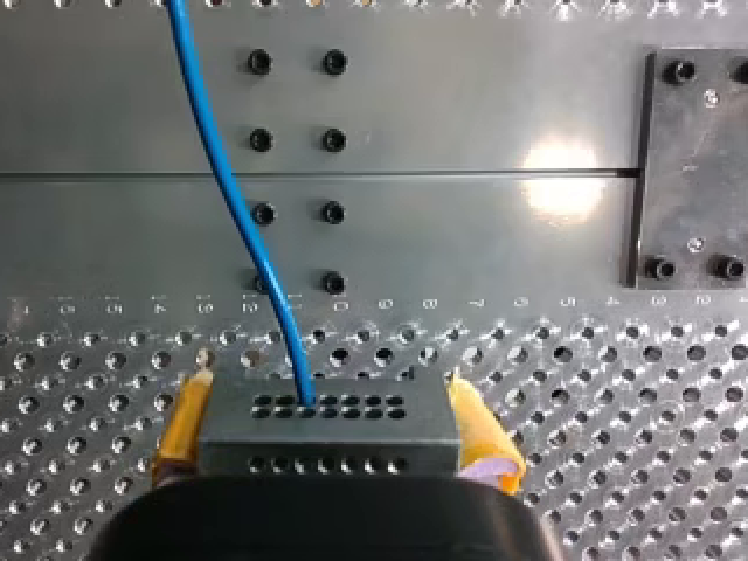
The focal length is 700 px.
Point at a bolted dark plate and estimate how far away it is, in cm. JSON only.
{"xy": [700, 169], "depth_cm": 29.5}
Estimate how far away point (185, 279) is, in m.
0.31
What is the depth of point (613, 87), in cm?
29.2
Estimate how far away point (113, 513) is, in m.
0.33
